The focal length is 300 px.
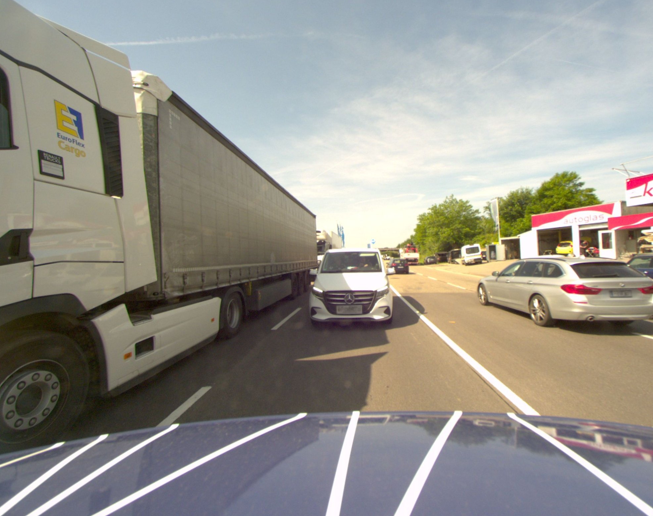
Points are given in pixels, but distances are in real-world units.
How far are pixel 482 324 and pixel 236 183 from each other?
646 centimetres

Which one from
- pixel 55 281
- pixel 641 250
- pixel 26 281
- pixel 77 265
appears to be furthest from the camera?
pixel 641 250

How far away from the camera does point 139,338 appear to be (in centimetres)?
382

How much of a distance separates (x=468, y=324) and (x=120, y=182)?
7021mm

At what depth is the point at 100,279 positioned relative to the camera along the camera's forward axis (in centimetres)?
337

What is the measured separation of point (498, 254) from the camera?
114ft

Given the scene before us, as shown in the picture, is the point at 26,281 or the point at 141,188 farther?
the point at 141,188

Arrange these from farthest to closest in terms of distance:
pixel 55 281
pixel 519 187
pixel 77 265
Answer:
pixel 519 187 → pixel 77 265 → pixel 55 281

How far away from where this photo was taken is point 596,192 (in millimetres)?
36013

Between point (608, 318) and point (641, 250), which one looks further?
point (641, 250)

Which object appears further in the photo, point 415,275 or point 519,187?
point 519,187

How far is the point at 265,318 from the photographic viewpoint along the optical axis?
357 inches

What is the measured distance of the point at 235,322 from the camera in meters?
6.60

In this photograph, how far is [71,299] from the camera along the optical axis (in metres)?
2.97

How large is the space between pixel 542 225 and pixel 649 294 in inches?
1243

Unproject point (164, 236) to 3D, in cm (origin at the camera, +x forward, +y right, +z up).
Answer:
(432, -213, 29)

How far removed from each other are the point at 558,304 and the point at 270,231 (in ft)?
23.4

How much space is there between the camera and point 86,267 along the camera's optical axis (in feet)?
10.4

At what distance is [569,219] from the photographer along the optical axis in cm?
2665

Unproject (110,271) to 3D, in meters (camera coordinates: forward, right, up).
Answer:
(3.44, -2.23, -0.14)

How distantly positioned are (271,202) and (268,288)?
267 centimetres

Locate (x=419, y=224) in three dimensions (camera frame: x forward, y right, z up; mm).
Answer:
(75021, 24307, 8621)

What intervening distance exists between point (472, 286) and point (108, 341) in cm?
1591
